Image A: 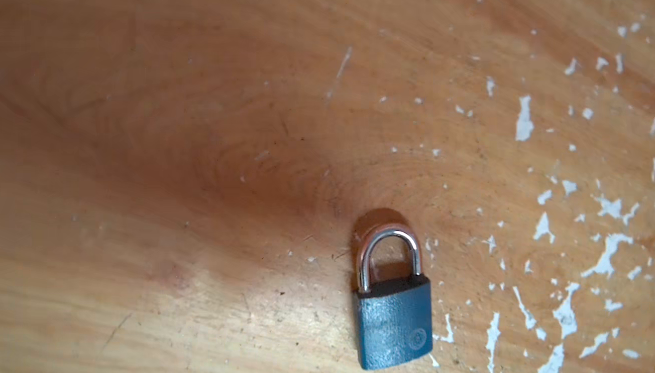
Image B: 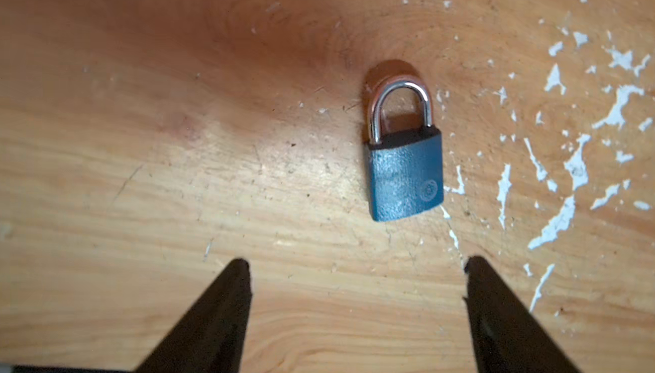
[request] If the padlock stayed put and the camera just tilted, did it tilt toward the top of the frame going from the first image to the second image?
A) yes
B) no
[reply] B) no
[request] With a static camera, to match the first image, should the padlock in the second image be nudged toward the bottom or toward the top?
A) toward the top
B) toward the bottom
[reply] B) toward the bottom
